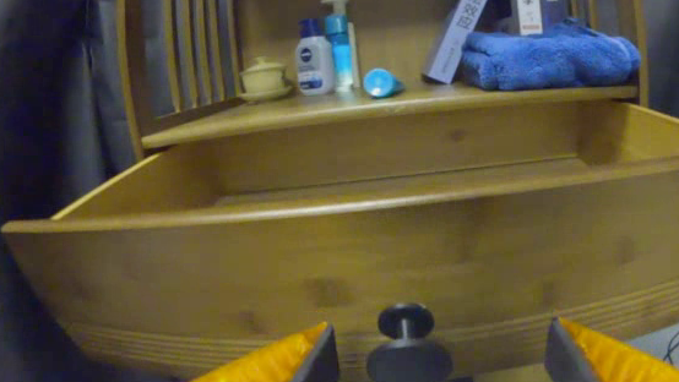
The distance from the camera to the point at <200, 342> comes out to 0.18 meters.
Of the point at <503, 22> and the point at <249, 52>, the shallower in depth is the point at <503, 22>.
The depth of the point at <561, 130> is 0.39 meters.
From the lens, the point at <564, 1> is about 0.43 meters away.
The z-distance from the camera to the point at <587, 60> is 0.30 meters.
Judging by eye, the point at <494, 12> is 0.54 meters from the camera.
